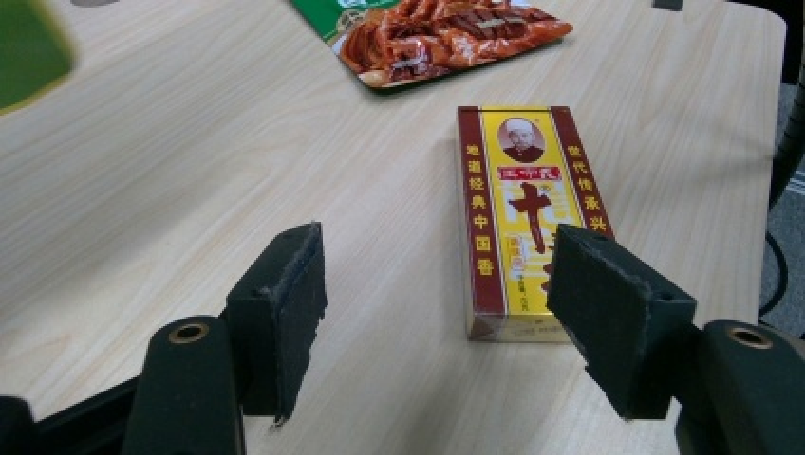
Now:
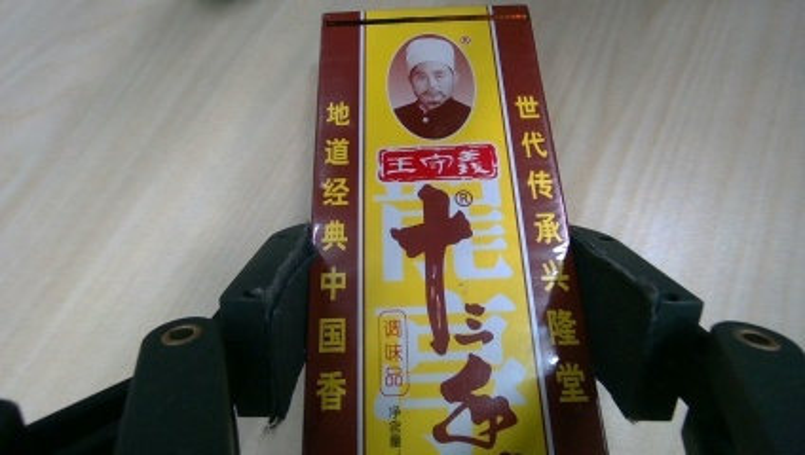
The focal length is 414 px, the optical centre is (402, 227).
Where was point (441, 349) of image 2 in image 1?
[541, 251]
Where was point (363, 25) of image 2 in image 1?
[480, 112]
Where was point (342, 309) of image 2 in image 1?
[487, 233]
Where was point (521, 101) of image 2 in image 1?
[570, 148]
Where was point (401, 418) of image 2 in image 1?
[524, 279]
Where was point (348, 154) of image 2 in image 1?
[480, 168]
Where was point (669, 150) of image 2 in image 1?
[660, 192]
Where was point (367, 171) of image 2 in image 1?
[492, 175]
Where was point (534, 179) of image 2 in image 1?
[581, 182]
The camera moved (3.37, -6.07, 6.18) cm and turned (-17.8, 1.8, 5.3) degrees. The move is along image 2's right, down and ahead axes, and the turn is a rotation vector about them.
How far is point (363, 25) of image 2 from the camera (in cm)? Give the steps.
Match in image 1: (480, 112)
Lens distortion: small
Without the rotation = (480, 112) rotated by (17.8, -1.8, -5.3) degrees = (458, -52)
Disparity in x = 458 − 363 = 95 px
Pixels from centre = 458 − 402 = 56 px
Depth = (focal length × move right − pixels from centre × move ahead) / disparity = (414 × 3.37 − 56 × 6.18) / 95 = (1395.18 − 346.08) / 95 = 1049.1 / 95 = 11.0 cm
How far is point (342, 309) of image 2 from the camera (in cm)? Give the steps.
Match in image 1: (487, 233)
Lens distortion: small
Without the rotation = (487, 233) rotated by (17.8, -1.8, -5.3) degrees = (471, 93)
Disparity in y = 93 − 309 = -216 px
Pixels from centre = 93 − 227 = -134 px
Depth = (focal length × move down − pixels from centre × move ahead) / disparity = (414 × (-6.07) − (-134) × 6.18) / (-216) = (-2512.98 − (-828.12)) / (-216) = -1684.86 / (-216) = 7.8 cm
